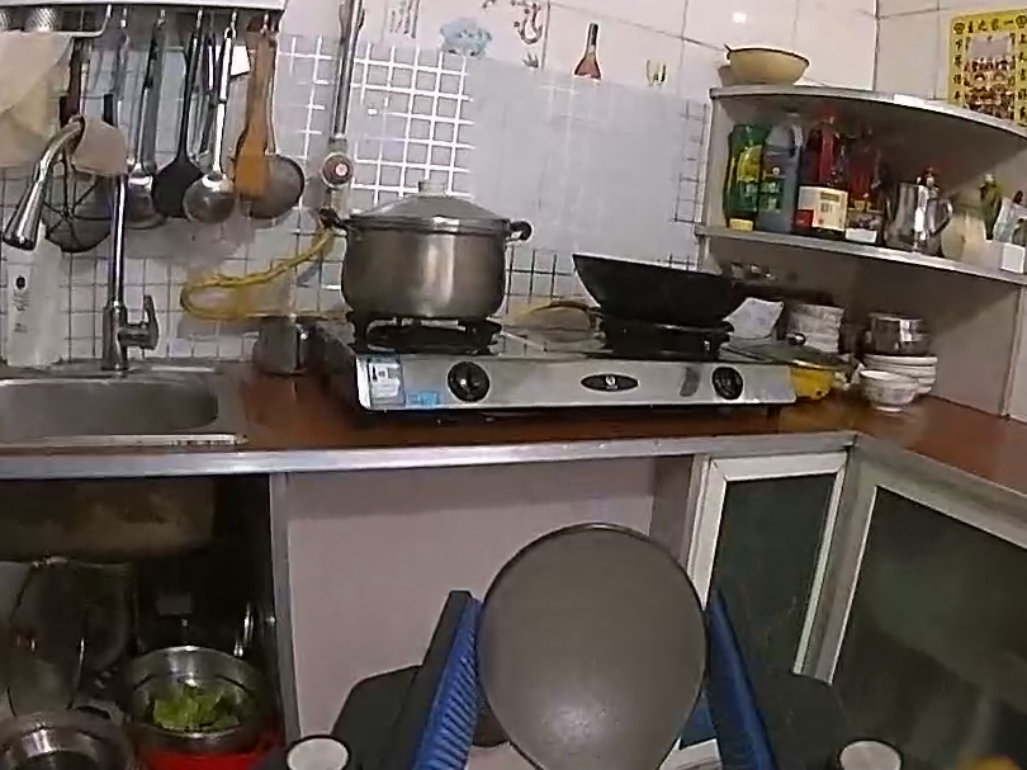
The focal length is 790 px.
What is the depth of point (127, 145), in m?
0.982
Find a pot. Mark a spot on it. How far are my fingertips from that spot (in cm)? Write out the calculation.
Where the fingertips would meet: at (588, 626), depth ≈ 13.1 cm
Pot: at (417, 256), depth ≈ 104.9 cm
Ahead = object depth − fingertip depth = 104.9 − 13.1 = 91.8 cm
Right of the fingertips ≈ -23.8 cm
Down from the fingertips ≈ -26.3 cm
Straight-line distance = √(ahead² + right² + down²) = √(91.8² + (-23.8)² + (-26.3)²) = 98.4 cm
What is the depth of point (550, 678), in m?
0.107
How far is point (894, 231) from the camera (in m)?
1.519
